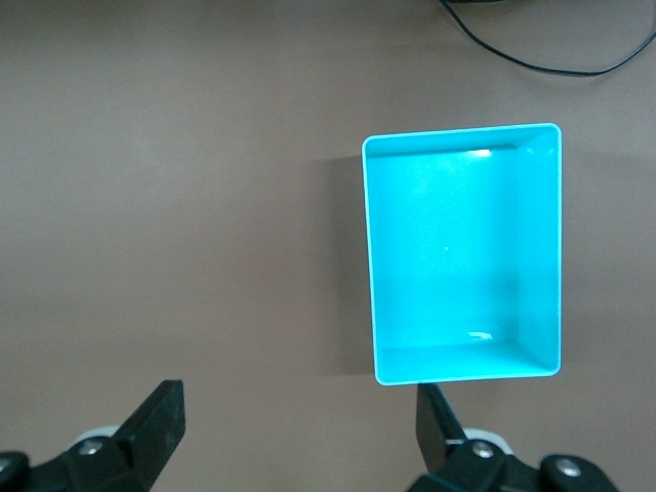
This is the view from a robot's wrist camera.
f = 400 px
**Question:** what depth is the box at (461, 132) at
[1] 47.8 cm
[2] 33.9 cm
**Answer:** 1

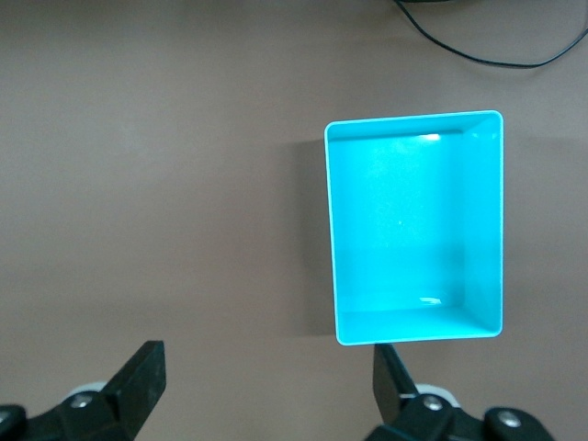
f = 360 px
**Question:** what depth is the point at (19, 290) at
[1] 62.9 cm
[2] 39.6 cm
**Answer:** 1

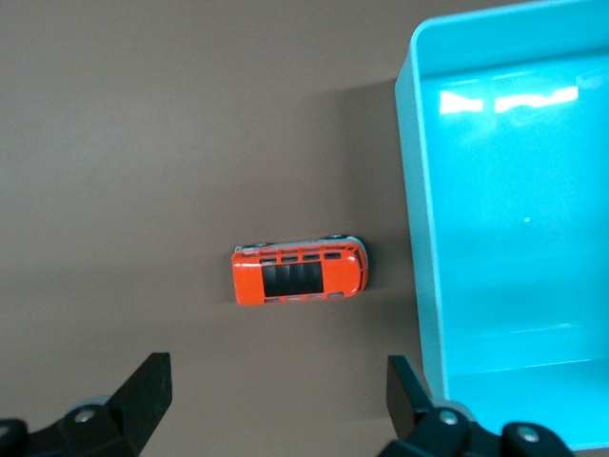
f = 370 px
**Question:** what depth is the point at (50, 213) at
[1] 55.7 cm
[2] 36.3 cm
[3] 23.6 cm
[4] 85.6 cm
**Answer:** 2

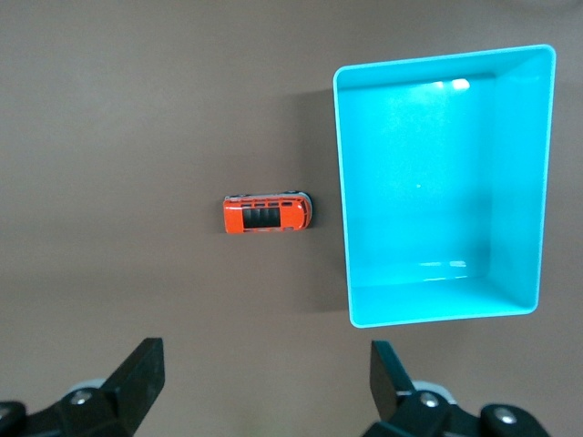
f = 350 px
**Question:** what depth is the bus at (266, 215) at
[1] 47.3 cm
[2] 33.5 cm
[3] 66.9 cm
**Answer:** 1

